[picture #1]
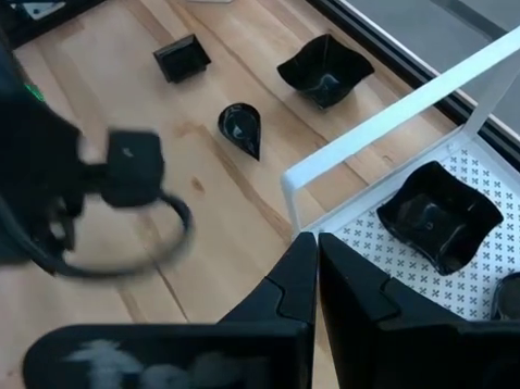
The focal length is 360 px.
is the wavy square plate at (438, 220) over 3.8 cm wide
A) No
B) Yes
B) Yes
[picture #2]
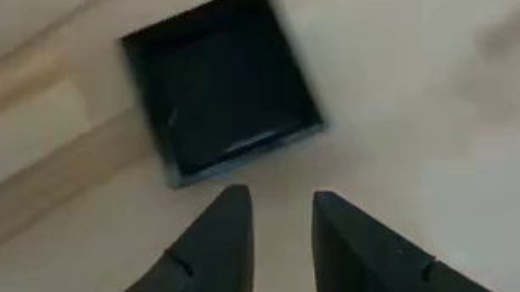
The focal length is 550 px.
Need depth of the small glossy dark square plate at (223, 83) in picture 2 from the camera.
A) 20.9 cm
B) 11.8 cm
A) 20.9 cm
